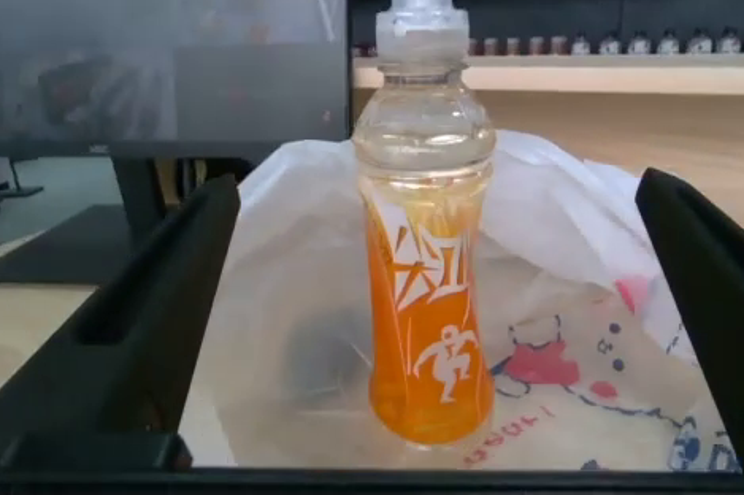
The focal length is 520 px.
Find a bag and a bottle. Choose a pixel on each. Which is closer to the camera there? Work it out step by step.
Bag: at (602, 402), depth: about 30.7 cm
Bottle: at (425, 132), depth: about 21.5 cm
Compare the depths: 21.5 < 30.7
Closer: bottle
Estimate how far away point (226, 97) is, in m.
0.477
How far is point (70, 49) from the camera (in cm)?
49.6
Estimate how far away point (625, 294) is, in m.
0.324
